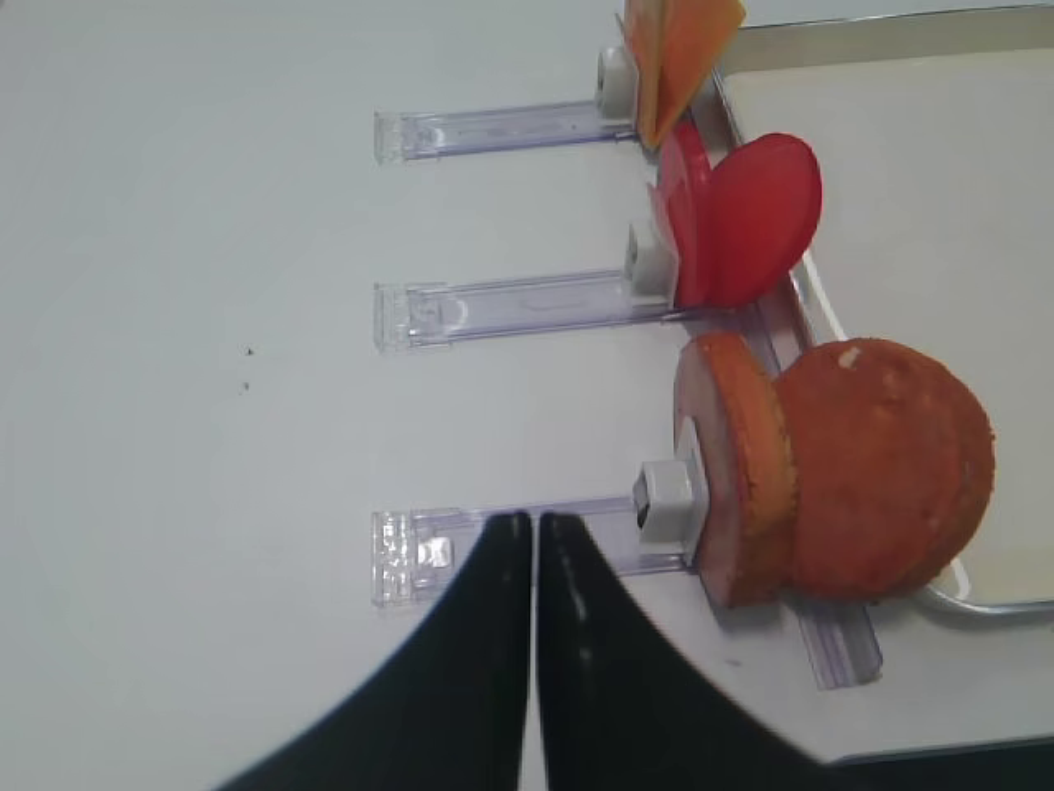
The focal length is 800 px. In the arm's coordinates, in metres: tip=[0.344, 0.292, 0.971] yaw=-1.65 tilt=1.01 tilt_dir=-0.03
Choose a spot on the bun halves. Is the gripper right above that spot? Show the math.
Bun halves: pixel (855, 468)
Going straight down, the gripper lands at: (571, 780)
Offset right in the image ≈ 0.104 m
Offset up in the image ≈ 0.087 m
Image right, in the arm's axes = (cos(yaw), sin(yaw)) = (cos(-1.65), sin(-1.65)) = (-0.079, -0.997)
Image up, in the arm's axes = (-sin(yaw), cos(yaw)) = (0.997, -0.079)
Move = offset right · image right + offset up · image up = 0.104 · (-0.079, -0.997) + 0.087 · (0.997, -0.079) = (0.079, -0.111) m
Target = tip + move = (0.344, 0.292) + (0.079, -0.111) = (0.423, 0.181) m
Length of the move = √(0.079² + (-0.111)²) = 0.136 m
Lined up (within 0.02 m)? 0.136 ≥ 0.02, so no
